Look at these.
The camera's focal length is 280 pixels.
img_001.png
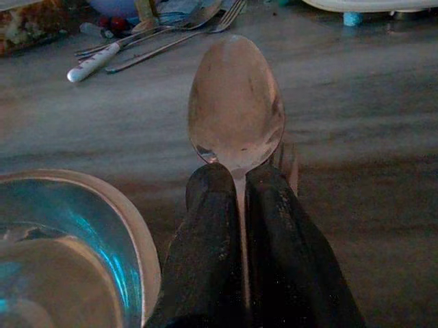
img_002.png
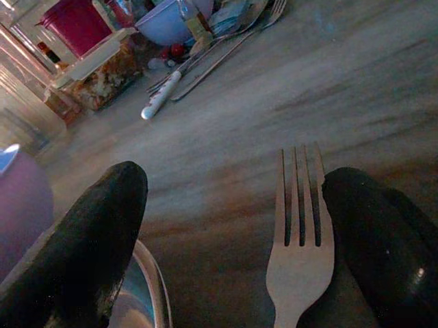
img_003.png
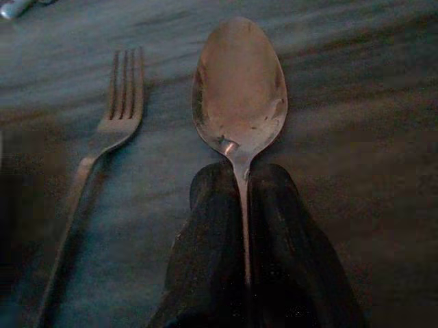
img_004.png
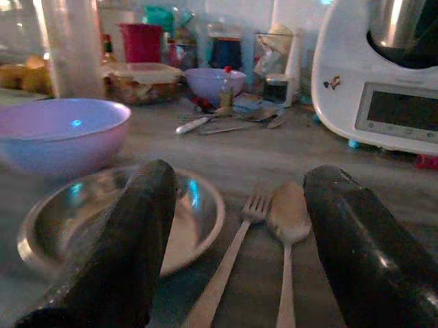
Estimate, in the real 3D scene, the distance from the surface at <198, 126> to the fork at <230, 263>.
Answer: About 33.4 centimeters.
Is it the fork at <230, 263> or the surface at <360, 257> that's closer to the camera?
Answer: The surface at <360, 257>.
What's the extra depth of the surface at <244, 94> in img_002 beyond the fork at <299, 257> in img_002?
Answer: About 12.5 centimeters.
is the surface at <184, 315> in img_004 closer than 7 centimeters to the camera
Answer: No.
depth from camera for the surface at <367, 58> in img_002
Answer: About 15.9 centimeters.
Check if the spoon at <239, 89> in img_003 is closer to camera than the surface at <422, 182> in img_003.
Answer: No.
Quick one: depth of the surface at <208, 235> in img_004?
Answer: About 20.0 centimeters.
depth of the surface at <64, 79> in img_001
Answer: About 30.6 centimeters.
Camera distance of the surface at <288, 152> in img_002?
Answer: About 14.0 centimeters.
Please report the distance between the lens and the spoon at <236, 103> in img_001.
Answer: About 12.3 centimeters.
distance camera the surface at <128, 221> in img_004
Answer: About 6.3 centimeters.
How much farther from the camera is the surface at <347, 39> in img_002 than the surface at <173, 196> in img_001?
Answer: 5.4 centimeters.
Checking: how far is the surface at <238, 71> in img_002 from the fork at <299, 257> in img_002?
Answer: About 20.4 centimeters.
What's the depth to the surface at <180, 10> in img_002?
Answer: About 38.1 centimeters.
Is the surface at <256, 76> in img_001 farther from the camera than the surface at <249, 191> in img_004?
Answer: No.
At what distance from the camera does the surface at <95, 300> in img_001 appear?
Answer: About 10.1 centimeters.
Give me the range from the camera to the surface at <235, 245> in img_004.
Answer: About 21.8 centimeters.
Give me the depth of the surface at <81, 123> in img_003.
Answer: About 14.5 centimeters.
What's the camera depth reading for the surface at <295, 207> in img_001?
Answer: About 7.1 centimeters.
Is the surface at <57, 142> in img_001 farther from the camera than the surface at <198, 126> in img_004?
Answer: No.
